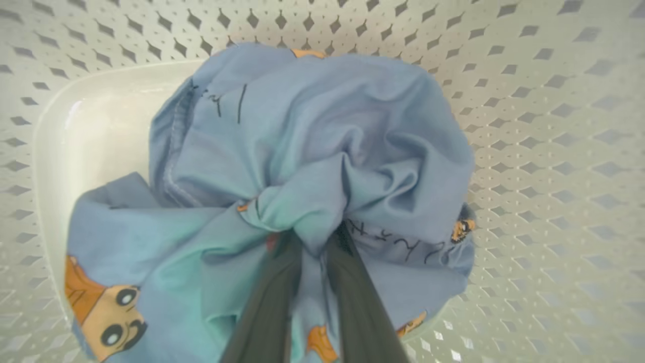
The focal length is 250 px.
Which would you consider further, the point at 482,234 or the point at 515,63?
the point at 482,234

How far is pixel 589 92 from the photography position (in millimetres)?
77

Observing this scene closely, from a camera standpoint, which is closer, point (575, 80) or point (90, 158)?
point (575, 80)

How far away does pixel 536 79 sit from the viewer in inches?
3.50

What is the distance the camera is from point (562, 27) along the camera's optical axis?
0.072 metres

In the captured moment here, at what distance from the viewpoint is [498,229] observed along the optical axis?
4.91 inches

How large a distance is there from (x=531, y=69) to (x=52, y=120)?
0.205 meters

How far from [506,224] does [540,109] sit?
0.188ft

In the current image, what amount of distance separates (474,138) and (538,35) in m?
0.057

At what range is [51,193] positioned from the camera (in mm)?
115

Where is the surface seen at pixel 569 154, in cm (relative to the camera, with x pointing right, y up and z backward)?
(9.5, 0.9, -9.0)

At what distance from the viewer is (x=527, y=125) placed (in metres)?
0.101

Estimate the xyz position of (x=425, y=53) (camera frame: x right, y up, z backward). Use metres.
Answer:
(0.046, 0.055, -0.106)

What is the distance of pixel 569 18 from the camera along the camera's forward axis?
0.068 meters

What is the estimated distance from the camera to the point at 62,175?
0.117m

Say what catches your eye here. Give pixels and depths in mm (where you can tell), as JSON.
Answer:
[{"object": "basket", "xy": [529, 125], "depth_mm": 100}, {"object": "clothes", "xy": [302, 141]}]

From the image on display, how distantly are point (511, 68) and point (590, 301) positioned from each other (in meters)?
0.098

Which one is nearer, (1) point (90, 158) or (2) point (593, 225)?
(2) point (593, 225)
